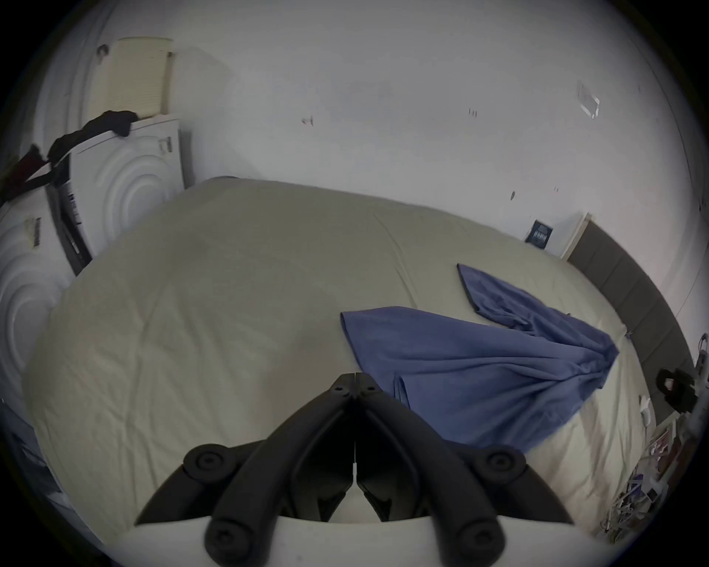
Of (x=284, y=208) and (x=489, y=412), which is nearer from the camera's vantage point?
(x=489, y=412)

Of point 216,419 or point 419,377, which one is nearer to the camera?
point 216,419

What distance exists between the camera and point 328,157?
749 millimetres

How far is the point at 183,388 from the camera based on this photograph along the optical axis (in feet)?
0.536

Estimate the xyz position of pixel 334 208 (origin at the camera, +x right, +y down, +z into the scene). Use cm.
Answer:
(-5.8, -22.1, 58.0)

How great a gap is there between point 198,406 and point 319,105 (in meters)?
0.938

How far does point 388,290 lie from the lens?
1.130 feet

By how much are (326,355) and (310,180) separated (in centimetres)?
79.6

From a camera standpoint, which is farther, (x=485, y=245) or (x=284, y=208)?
(x=485, y=245)

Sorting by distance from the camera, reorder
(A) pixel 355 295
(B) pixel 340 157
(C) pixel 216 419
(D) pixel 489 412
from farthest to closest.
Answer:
(B) pixel 340 157 > (A) pixel 355 295 > (D) pixel 489 412 > (C) pixel 216 419

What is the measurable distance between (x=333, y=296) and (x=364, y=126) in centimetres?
72.1

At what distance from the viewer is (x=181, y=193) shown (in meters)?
0.540

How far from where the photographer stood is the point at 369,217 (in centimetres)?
56.7

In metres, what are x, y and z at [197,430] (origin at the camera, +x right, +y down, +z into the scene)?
(-0.160, 0.148, 0.137)

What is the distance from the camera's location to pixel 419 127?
2.113ft

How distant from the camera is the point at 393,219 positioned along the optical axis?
0.589 metres

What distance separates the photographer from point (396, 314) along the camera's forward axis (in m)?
0.299

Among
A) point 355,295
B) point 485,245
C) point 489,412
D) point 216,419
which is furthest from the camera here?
point 485,245

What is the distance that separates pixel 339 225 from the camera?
0.493 meters

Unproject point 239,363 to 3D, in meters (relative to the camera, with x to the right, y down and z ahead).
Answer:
(-0.132, 0.090, 0.206)

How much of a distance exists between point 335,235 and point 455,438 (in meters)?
0.424

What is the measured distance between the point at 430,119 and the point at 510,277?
64.9 centimetres

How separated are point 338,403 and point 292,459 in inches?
1.41
